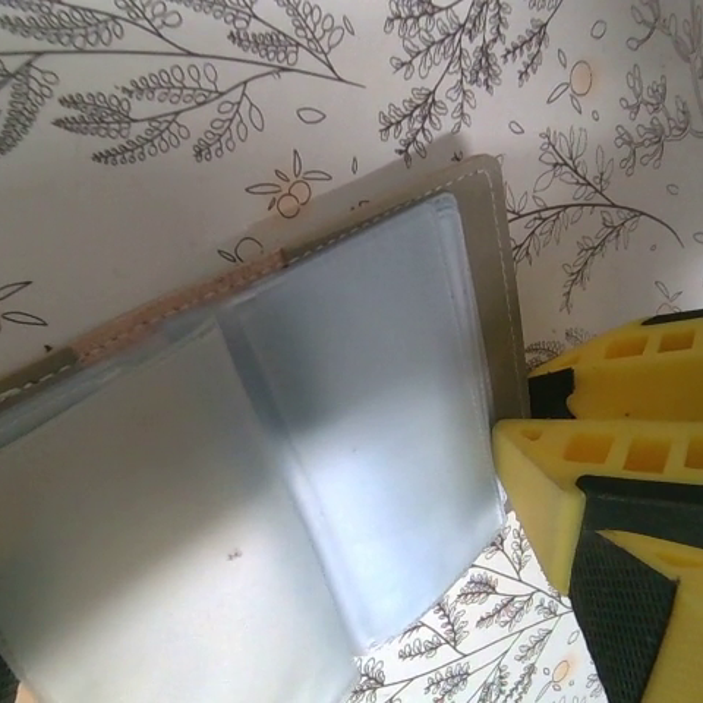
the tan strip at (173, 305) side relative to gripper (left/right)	Left.
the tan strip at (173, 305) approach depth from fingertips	3.3cm.
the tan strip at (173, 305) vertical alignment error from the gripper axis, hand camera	3.2cm up.
